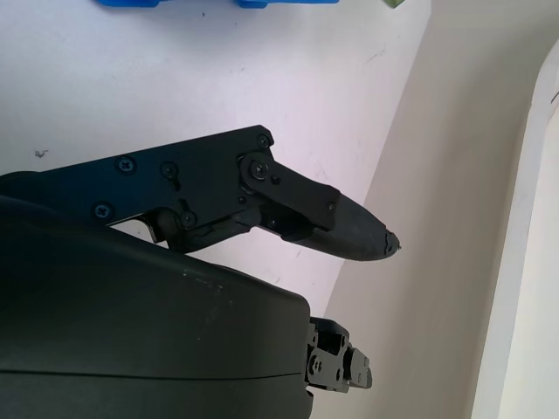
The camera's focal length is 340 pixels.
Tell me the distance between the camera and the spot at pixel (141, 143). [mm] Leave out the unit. 178
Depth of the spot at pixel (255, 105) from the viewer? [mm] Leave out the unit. 233
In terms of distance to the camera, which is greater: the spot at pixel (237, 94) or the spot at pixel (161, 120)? spot at pixel (237, 94)
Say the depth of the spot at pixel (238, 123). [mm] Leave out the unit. 221
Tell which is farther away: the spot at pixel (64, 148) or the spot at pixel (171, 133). spot at pixel (171, 133)
